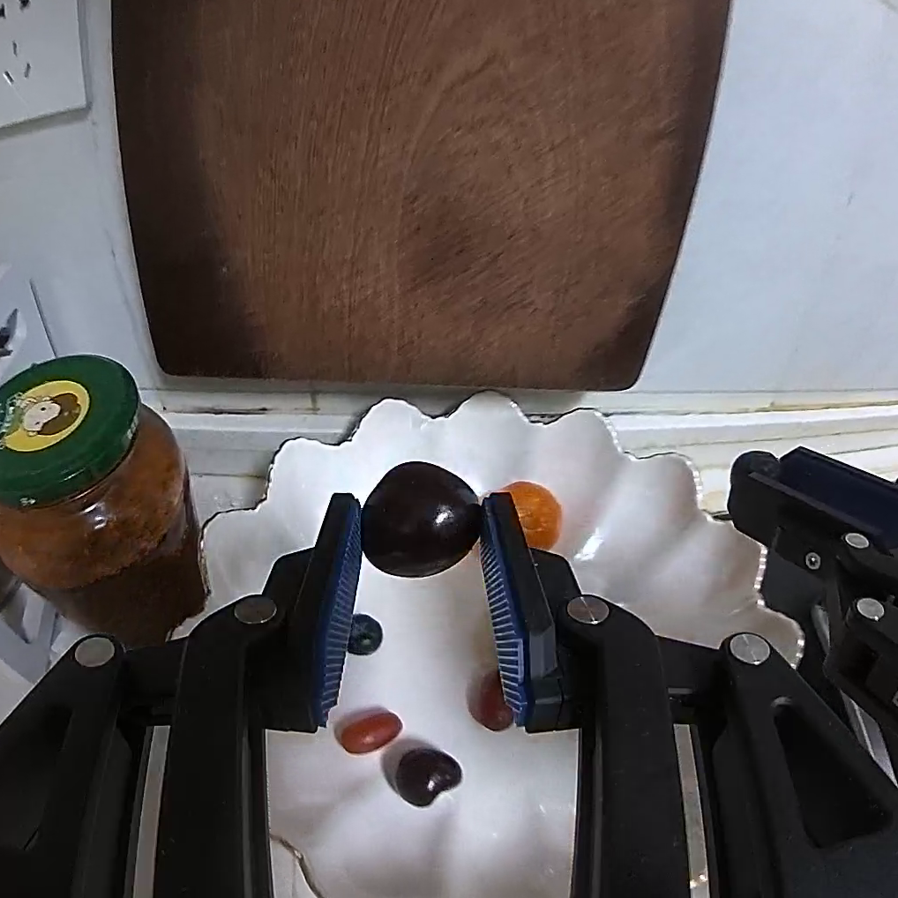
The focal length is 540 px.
Query: With x increasing toward the image's left edge, which of the red grape tomato at (370, 730) or the orange fruit at (537, 512) has the smaller x?
Result: the orange fruit
Query: If an ultrasonic sensor beside the lens pinged both, which echo would return first: the dark plum at (420, 521) or the dark cherry at (427, 774)?
Result: the dark plum
Query: Suppose the dark cherry at (427, 774) and the orange fruit at (537, 512) traded spots. Would the dark cherry at (427, 774) then be farther from the camera than the orange fruit at (537, 512)?
Result: yes
Query: With y measured upward from the image's bottom edge, is the y of the blueberry at (365, 633) less than the y of the dark cherry at (427, 774)?
Result: no
